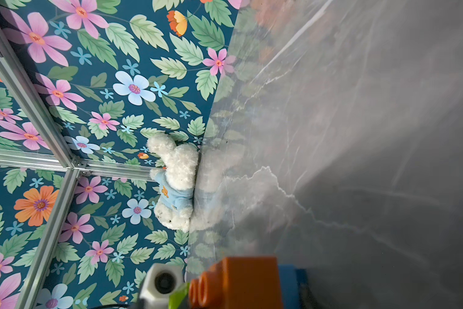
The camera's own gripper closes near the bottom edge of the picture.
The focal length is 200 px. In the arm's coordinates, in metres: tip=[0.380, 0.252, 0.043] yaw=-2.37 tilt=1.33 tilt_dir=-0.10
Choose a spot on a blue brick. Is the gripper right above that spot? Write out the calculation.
Blue brick: pixel (293, 300)
Where the gripper would land: (305, 292)
Offset right in the picture: about 0.016 m (measured parallel to the ground, though from here the point appears left of the landing spot)
Offset up in the picture: about 0.000 m
Picture right, in the arm's axes = (cos(yaw), sin(yaw)) = (cos(-2.37), sin(-2.37)) = (-0.717, -0.697)
Picture up, in the arm's axes = (-sin(yaw), cos(yaw)) = (0.697, -0.717)
Move = offset right * picture right + offset up * picture up = 0.016 * (-0.717, -0.697) + 0.000 * (0.697, -0.717) = (-0.011, -0.011) m
New position = tip + move = (0.380, 0.252) + (-0.011, -0.011) = (0.369, 0.241) m
Distance to move = sqrt((-0.011)^2 + (-0.011)^2) = 0.016 m
Lined up (within 0.02 m)? 0.016 < 0.02, so yes
